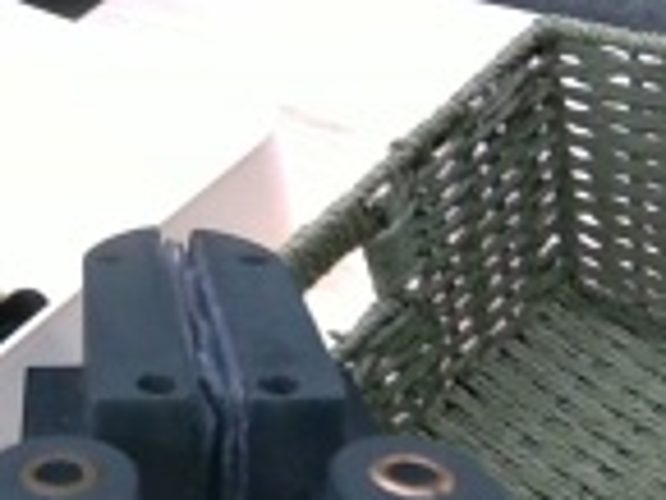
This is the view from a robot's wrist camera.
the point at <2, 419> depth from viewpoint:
35.8 cm.
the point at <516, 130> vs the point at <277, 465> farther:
The point at <516, 130>.
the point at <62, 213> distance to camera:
51.8 cm.
